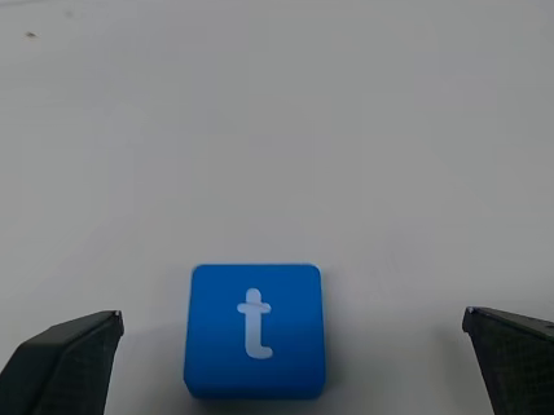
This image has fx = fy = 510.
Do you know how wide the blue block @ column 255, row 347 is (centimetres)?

3.2 centimetres

